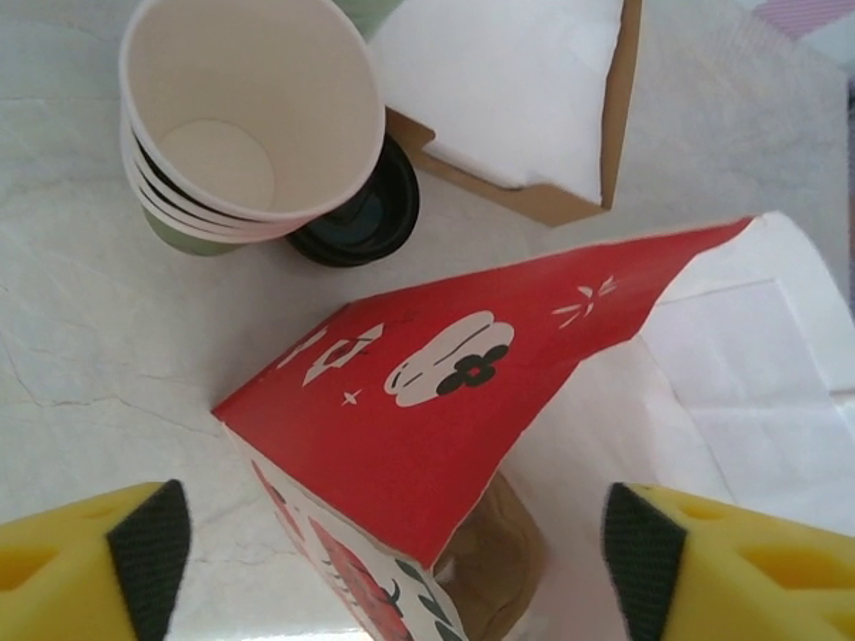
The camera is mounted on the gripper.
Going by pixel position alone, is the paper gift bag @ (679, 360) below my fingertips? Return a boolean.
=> false
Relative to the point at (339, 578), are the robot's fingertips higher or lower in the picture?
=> higher
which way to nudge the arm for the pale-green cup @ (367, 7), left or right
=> left
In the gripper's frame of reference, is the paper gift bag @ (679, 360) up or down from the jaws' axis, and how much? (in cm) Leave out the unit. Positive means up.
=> -2.1
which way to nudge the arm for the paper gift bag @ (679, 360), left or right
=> right
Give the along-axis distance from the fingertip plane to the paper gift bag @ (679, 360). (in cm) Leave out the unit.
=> 8.1
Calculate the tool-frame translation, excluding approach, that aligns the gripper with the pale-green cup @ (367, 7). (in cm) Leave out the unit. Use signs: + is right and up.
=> [-1.0, 8.0]
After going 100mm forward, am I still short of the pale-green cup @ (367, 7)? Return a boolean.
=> true
